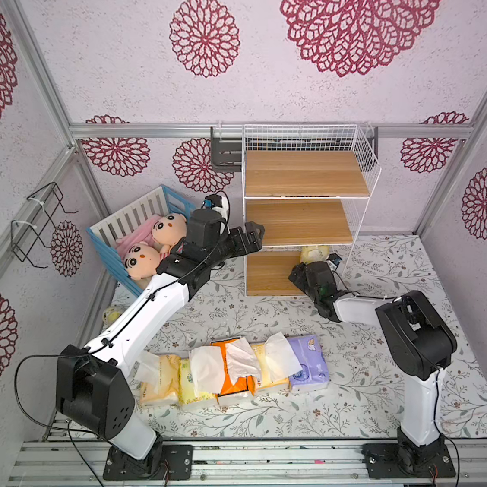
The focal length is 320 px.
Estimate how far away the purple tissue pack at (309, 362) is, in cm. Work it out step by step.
Edge pixels: (309, 335), (309, 390)
Actual size ≈ 14.3 cm
Size in the image = 390 − 335 = 55 px
Distance = focal length × actual size ÷ size in the image = 320 × 14.3 ÷ 55 = 83.2 cm
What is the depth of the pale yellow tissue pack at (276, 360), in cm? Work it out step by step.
Edge pixels: (256, 363), (295, 357)
Actual size ≈ 10.5 cm
Size in the image = √((295 − 256)² + (363 − 357)²) = 39 px
Distance = focal length × actual size ÷ size in the image = 320 × 10.5 ÷ 39 = 86.2 cm
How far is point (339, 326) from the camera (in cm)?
99.4
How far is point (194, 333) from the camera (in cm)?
97.7
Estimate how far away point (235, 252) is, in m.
0.720
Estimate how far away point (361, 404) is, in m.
0.847
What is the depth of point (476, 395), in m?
0.860
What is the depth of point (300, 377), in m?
0.829
